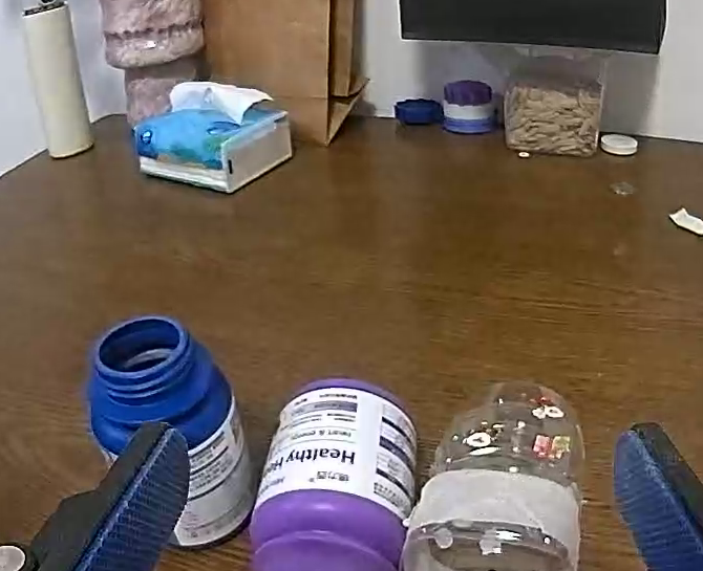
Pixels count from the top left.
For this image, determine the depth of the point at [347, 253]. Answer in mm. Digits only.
489

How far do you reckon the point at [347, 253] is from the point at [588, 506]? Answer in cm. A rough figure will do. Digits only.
27

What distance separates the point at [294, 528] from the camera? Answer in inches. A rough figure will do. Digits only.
9

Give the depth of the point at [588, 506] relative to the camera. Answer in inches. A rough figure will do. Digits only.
11

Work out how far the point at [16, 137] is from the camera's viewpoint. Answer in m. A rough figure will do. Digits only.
1.03

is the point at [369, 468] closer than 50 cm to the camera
yes

